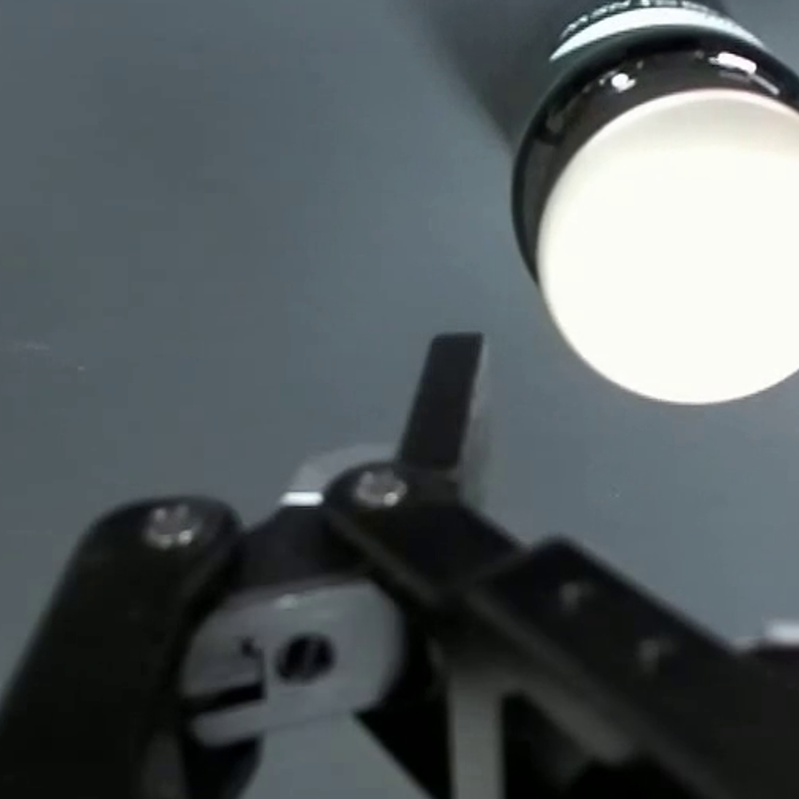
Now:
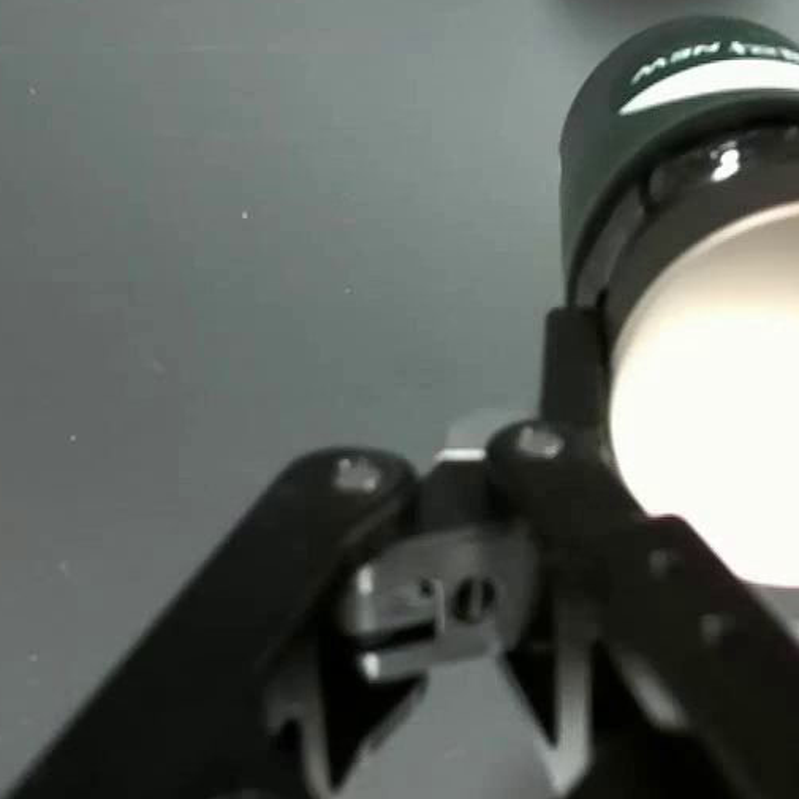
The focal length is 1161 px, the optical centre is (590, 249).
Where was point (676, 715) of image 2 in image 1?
on the gripper
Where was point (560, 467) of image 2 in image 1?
on the gripper
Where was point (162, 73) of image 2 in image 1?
hidden
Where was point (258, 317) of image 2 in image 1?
out of view
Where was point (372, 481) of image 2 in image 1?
on the gripper
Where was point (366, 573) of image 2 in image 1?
on the gripper
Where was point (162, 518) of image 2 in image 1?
out of view
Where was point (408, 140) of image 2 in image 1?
out of view
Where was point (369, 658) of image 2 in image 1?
on the gripper
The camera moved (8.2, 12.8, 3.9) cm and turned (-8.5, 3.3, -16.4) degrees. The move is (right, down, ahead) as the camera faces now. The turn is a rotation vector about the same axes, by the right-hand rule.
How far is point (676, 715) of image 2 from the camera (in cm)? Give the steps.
Match in image 1: it moves with the camera, so can't triangulate
Estimated depth ≈ 8.1 cm
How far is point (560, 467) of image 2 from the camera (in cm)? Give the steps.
Match in image 1: it moves with the camera, so can't triangulate
Estimated depth ≈ 11.9 cm
